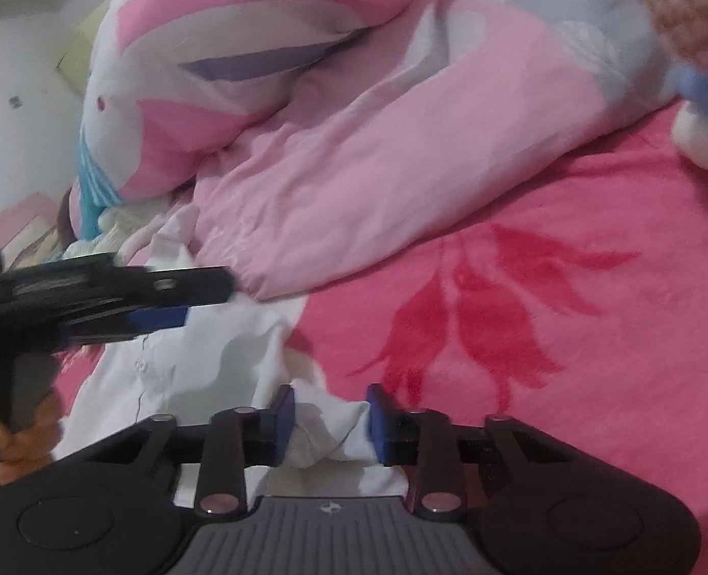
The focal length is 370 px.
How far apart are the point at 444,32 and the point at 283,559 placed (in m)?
0.34

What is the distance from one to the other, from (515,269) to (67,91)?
2.53 meters

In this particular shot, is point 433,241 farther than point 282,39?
No

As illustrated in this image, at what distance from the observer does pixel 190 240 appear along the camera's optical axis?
345 mm

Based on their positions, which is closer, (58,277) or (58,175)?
(58,277)

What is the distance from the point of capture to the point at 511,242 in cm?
18.3

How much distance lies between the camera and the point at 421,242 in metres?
0.22

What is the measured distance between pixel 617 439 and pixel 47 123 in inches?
92.70

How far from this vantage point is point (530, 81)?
0.19 metres

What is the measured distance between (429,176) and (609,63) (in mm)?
146

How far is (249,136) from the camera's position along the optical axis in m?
0.41

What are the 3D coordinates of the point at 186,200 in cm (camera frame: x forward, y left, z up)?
(49.6, 23.7, 12.7)

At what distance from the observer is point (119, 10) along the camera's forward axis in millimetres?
287

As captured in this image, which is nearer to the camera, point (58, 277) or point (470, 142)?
point (58, 277)

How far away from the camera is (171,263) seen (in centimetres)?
29.9

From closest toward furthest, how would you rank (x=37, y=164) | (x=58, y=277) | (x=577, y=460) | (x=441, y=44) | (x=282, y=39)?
(x=577, y=460) < (x=58, y=277) < (x=441, y=44) < (x=282, y=39) < (x=37, y=164)

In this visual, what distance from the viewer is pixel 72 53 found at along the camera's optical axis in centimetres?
141.3

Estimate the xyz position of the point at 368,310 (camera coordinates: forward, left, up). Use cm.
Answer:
(21.2, -0.8, -1.3)

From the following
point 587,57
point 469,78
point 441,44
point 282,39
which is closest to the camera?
point 587,57

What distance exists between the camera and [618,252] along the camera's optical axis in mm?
140

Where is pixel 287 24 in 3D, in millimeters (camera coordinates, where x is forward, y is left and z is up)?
(285, 57, 243)

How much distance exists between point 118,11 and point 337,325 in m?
0.44

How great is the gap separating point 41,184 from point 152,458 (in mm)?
1982
